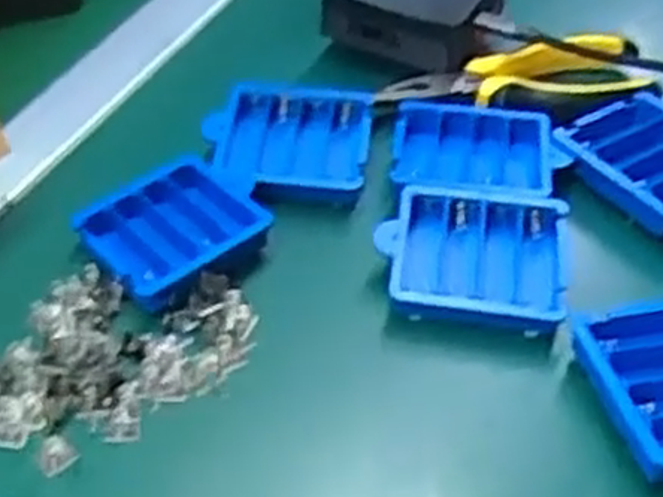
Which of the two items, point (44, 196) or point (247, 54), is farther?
point (247, 54)

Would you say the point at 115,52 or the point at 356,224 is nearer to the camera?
the point at 356,224

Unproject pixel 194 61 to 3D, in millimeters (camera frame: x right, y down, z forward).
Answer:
(-71, -97, 552)

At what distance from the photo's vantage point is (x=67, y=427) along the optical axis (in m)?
0.42

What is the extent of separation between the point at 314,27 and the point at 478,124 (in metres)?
0.10

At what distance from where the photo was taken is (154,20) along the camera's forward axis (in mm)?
630

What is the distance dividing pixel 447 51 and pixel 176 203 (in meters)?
0.16

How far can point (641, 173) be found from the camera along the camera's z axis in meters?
0.51

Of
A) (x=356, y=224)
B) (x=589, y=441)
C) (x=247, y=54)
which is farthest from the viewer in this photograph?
(x=247, y=54)

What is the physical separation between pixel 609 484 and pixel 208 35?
296 millimetres

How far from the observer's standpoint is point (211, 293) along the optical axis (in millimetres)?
467

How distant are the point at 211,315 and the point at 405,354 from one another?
0.08 meters

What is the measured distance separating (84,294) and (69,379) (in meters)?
0.05

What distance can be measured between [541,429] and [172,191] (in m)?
0.19

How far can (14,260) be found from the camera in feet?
1.56

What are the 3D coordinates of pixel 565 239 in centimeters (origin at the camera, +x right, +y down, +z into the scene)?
(9.9, -0.5, 48.3)

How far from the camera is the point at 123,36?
2.026 ft

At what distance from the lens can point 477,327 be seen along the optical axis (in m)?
0.46

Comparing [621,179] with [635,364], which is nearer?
[635,364]

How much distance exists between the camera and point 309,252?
0.49 m

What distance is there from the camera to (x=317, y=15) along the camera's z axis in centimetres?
57.2

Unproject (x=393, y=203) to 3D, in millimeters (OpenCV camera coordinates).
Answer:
(28, -21, 506)

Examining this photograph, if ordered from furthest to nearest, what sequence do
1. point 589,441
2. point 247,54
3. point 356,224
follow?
point 247,54, point 356,224, point 589,441
